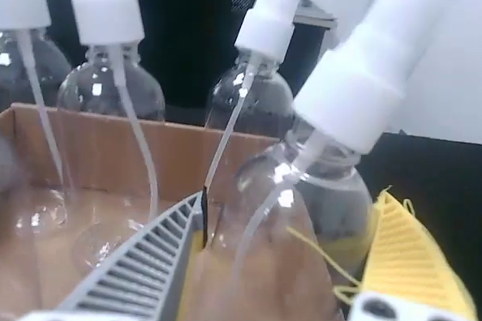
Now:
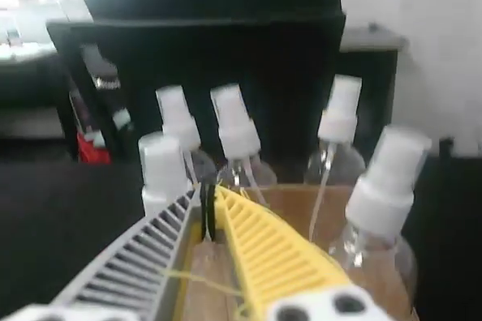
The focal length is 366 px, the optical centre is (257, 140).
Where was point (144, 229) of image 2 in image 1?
on the gripper
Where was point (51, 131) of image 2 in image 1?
out of view
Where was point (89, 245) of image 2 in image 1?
out of view
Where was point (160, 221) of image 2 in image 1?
on the gripper
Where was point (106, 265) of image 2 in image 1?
on the gripper
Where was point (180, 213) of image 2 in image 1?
on the gripper
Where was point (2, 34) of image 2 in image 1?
out of view
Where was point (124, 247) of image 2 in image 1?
on the gripper
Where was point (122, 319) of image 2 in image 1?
on the gripper
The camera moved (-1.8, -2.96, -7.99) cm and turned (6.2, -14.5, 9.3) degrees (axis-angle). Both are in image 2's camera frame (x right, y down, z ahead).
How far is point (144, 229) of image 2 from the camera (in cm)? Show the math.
Match in image 1: it moves with the camera, so can't triangulate
Estimated depth ~ 10.3 cm
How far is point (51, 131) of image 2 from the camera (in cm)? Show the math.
Match in image 1: out of view, so can't triangulate
Estimated depth ~ 235.8 cm
